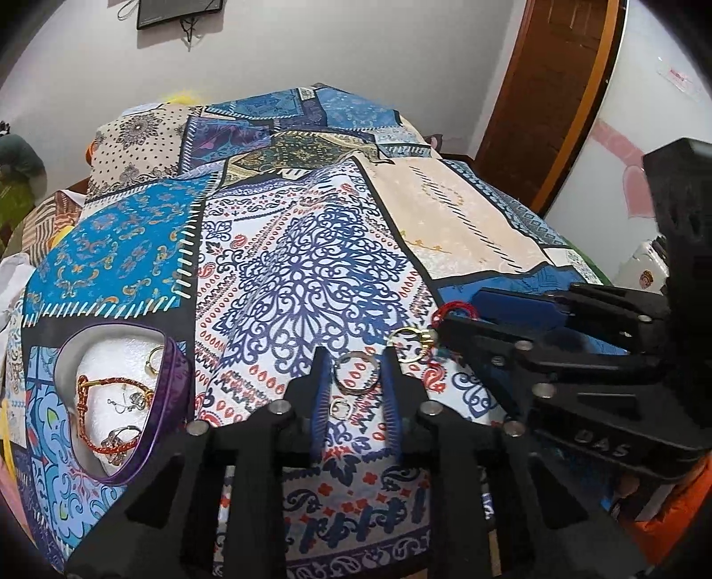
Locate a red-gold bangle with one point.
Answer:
[89, 414]

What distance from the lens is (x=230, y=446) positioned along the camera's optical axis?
62mm

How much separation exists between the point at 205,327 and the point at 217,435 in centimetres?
11.7

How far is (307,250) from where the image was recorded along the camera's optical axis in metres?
0.166

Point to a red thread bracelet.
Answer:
[449,308]

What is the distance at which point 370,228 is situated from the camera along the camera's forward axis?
0.634 feet

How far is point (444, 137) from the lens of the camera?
69.55 inches

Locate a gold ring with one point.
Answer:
[410,344]

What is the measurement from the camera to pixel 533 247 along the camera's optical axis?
0.762ft

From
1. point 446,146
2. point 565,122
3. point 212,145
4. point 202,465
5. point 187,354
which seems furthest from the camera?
point 446,146

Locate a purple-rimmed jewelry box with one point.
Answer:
(171, 392)

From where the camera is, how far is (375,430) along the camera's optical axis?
102mm

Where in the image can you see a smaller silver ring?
(340, 409)

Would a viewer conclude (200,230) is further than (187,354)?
Yes

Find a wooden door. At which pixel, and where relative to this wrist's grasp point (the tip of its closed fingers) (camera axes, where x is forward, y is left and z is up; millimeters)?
[547, 89], offset (913, -1183, 1263)

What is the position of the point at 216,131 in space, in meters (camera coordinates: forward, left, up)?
(0.449, 0.292, 0.326)

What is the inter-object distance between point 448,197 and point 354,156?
11.7 centimetres

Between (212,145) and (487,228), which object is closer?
(487,228)

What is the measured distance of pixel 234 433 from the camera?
66mm

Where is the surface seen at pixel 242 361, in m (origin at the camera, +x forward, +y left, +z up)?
(0.118, 0.054, -0.035)

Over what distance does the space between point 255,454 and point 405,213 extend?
20.6 centimetres

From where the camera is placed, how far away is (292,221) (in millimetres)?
213

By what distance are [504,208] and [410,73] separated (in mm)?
1526
